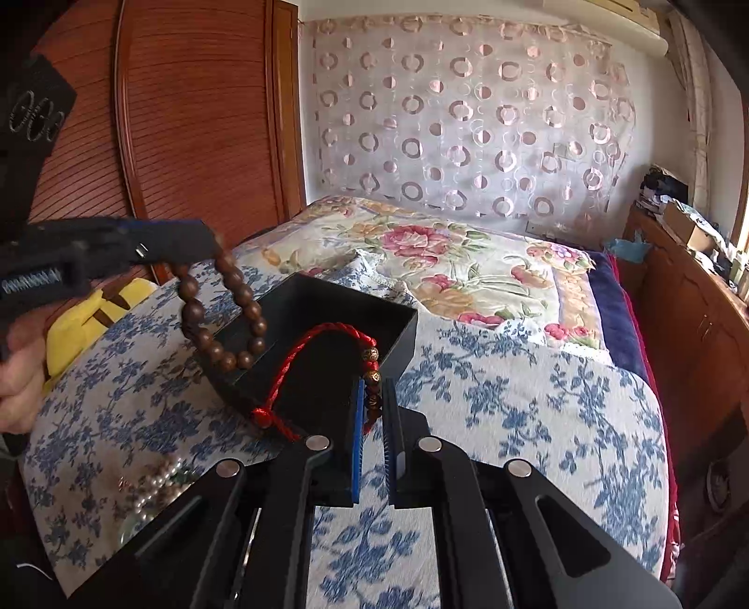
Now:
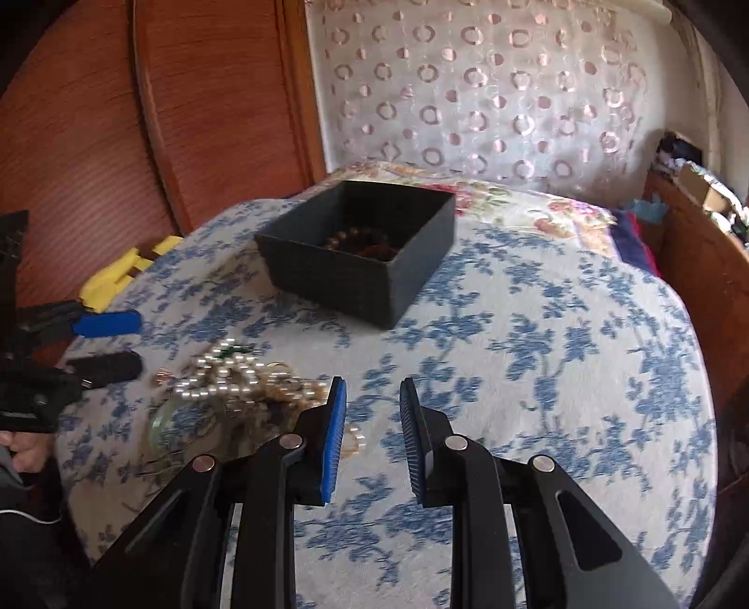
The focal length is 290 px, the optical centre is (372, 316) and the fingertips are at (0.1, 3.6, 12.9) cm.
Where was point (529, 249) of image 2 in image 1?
[497, 359]
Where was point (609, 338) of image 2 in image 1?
[567, 473]
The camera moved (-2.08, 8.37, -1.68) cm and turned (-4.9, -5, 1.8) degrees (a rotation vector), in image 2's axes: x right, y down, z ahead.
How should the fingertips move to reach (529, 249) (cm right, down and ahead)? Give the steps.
Same point in image 1: (497, 359)
Lens distortion: too large to triangulate
Estimated depth: about 26.0 cm
Right of the camera: about 16.0 cm
Down from the camera: about -6.8 cm
Offset = (right, down, depth) - fingertips = (16.0, -6.8, 26.0) - (0.1, 3.6, 12.9) = (15.9, -10.4, 13.1) cm
Between the fingers? no
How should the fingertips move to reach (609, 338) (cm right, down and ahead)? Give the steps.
Same point in image 1: (567, 473)
Lens distortion: too large to triangulate
Estimated depth: about 17.0 cm
Right of the camera: about 18.6 cm
Down from the camera: about 1.8 cm
Offset = (right, down, depth) - fingertips = (18.6, 1.8, 17.0) - (0.1, 3.6, 12.9) = (18.5, -1.8, 4.1) cm
Between the fingers? no
